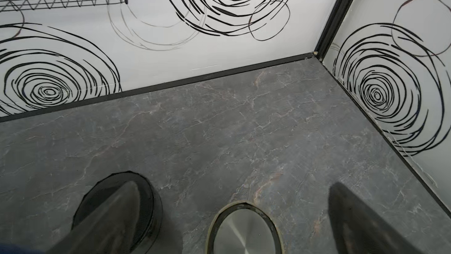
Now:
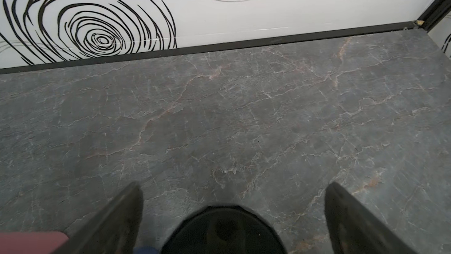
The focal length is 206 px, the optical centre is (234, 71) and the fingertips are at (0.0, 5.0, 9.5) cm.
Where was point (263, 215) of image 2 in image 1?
[192, 216]
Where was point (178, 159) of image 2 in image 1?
[120, 185]
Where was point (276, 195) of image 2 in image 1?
[203, 199]
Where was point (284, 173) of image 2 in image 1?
[210, 180]
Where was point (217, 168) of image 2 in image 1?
[155, 187]
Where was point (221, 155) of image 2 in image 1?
[158, 175]
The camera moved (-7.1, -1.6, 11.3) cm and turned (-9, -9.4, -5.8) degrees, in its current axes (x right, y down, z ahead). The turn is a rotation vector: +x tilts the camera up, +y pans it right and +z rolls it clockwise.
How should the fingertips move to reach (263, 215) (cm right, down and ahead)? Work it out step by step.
Same point in image 1: (192, 216)
Lens distortion: small
Corrected for the turn = (192, 216) rotated by (9, 9.4, 5.8) degrees = (217, 167)
Shift in y = 167 - 215 = -48 px
Pixels from centre = 167 - 71 = 96 px
Depth = (focal length · move down - pixels from centre · move ahead) / shift = (206 · (-1.6) - 96 · 11.3) / (-48) = (-329.6 - 1084.8) / (-48) = -1414.4 / (-48) = 29.5 cm
Right of the camera ≈ 4.2 cm
Down from the camera ≈ 19.2 cm
Offset = (right, down, depth) - fingertips = (4.2, 19.2, 29.5) - (0.0, 5.0, 9.5) = (4.2, 14.2, 20.0) cm
Is that point where the fingertips would close? no
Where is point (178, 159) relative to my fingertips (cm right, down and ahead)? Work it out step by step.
Same point in image 1: (120, 185)
Lens distortion: small, but non-square pixels can throw off triangulation
Depth by eye ≈ 32.1 cm
Right of the camera ≈ -8.8 cm
Down from the camera ≈ 12.7 cm
Offset = (right, down, depth) - fingertips = (-8.8, 12.7, 32.1) - (0.0, 5.0, 9.5) = (-8.8, 7.7, 22.6) cm
Is that point where the fingertips would close? no
